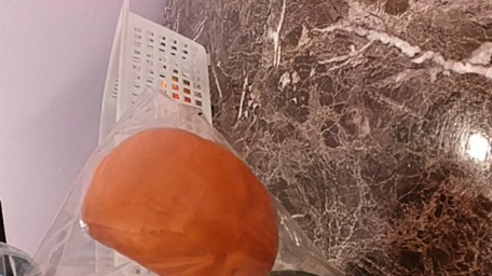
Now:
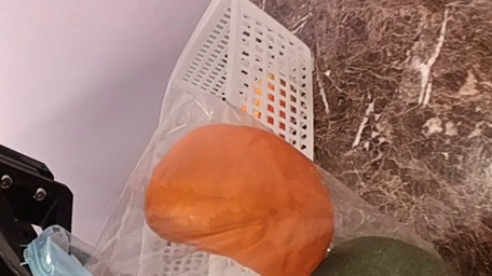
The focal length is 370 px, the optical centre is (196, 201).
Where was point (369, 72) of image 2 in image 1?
[243, 53]
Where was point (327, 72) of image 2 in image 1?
[218, 63]
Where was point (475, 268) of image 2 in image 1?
[327, 187]
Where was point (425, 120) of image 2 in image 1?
[279, 77]
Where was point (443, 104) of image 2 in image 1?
[289, 59]
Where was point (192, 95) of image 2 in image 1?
[124, 110]
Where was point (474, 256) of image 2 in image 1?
[325, 176]
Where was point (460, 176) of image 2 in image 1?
[306, 113]
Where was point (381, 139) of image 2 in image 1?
[254, 105]
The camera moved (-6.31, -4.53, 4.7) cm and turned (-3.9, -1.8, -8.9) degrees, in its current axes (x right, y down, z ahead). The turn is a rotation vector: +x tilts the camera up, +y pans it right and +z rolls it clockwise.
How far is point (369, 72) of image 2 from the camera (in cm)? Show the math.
In image 1: (243, 53)
Lens distortion: too large to triangulate
Depth by eye ≈ 26.1 cm
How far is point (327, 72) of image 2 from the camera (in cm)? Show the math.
In image 1: (218, 63)
Lens distortion: too large to triangulate
Depth by eye ≈ 32.0 cm
